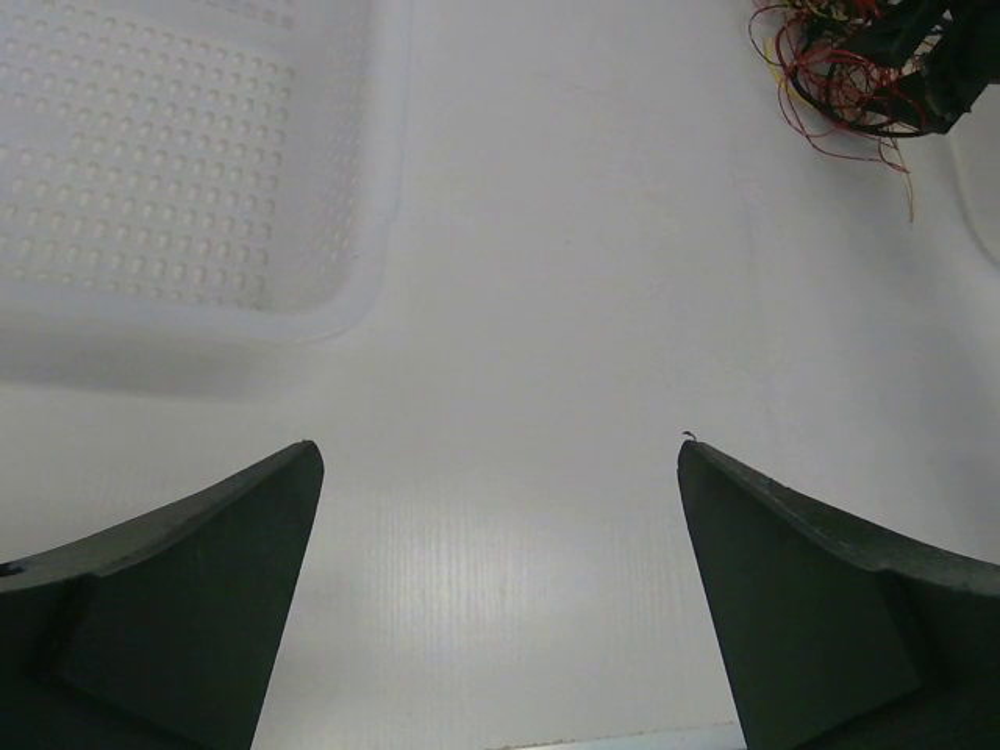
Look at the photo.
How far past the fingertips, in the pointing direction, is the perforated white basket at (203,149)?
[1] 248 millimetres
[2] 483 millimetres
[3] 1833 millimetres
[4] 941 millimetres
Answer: [1]
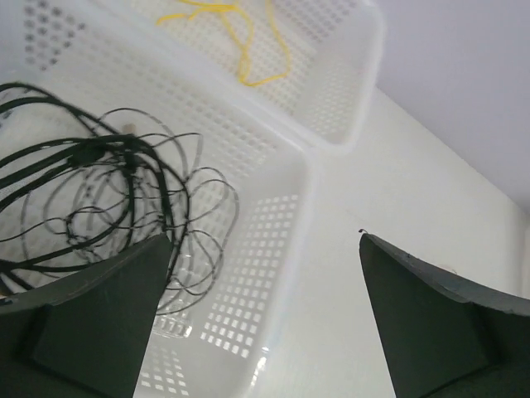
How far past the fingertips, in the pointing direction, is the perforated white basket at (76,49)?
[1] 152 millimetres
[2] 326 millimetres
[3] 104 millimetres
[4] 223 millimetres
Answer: [4]
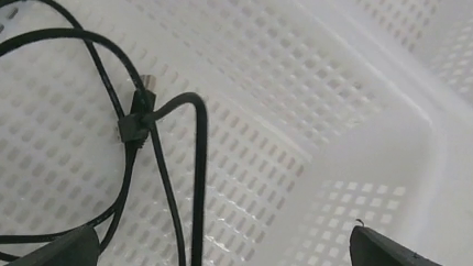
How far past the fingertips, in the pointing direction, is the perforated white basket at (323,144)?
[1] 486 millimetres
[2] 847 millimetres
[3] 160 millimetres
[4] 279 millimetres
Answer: [3]
